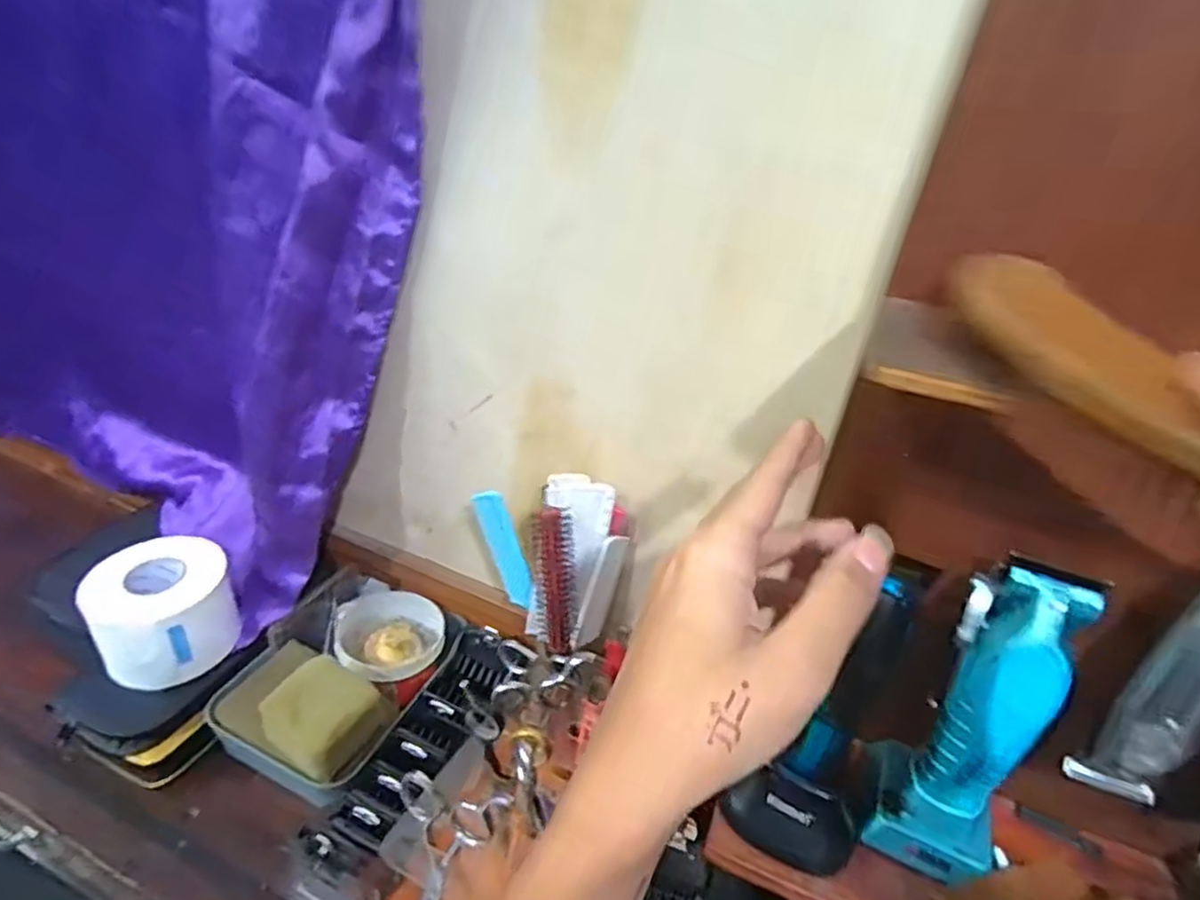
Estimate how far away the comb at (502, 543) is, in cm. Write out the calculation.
Edge pixels: (482, 491), (527, 610)
Actual size ≈ 9.1 cm
Size in pixels = sqrt((527 - 482)^2 + (610 - 491)^2) = 127 px
Focal length ≈ 690 px
Distance from the camera = focal length * actual size / size in pixels = 690 * 9.1 / 127 = 49.4 cm
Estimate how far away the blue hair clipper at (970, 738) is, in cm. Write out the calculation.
Edge pixels: (1040, 562), (906, 866)
Actual size ≈ 18.1 cm
Size in pixels = sqrt((1040 - 906)^2 + (866 - 562)^2) = 332 px
Distance from the camera = focal length * actual size / size in pixels = 690 * 18.1 / 332 = 37.6 cm
